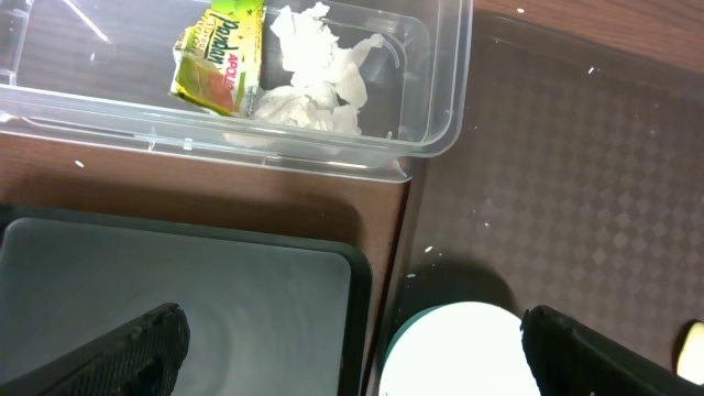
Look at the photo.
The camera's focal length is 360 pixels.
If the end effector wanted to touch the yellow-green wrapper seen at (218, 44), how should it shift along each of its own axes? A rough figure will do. Left by 10 centimeters, up by 6 centimeters and forward by 21 centimeters.
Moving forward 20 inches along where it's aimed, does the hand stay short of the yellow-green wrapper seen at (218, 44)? No.
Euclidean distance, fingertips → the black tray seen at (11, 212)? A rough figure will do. Around 29 centimeters.
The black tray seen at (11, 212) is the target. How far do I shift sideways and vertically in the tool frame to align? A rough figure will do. Left by 24 centimeters and down by 5 centimeters.
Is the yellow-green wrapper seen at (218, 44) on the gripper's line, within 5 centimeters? No.
